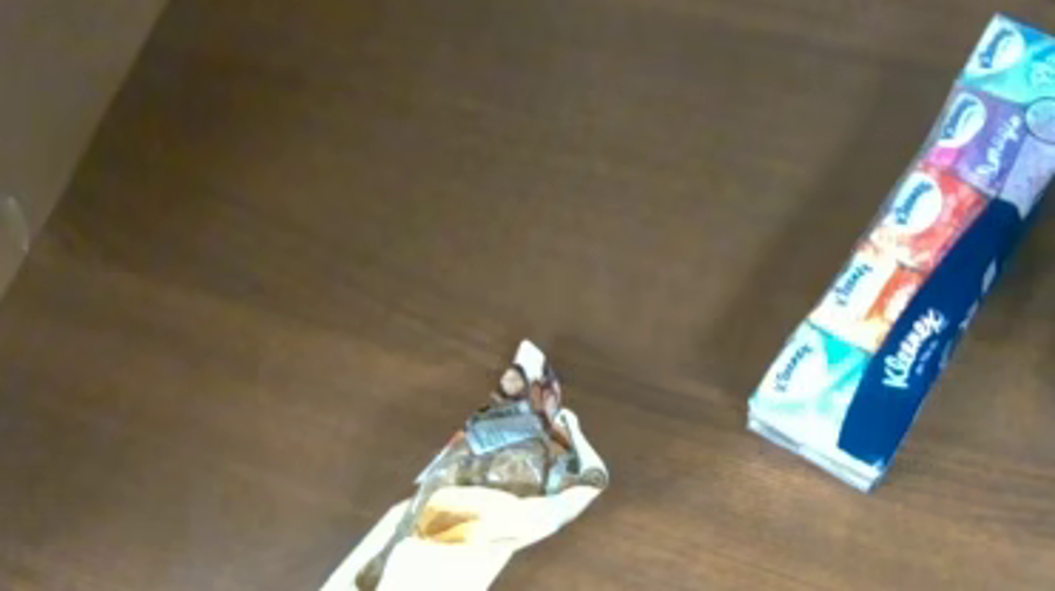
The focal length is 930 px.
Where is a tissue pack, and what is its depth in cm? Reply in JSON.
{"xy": [931, 248], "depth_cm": 46.8}
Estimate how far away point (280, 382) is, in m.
0.560
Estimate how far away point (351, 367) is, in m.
0.557
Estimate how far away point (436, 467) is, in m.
0.471
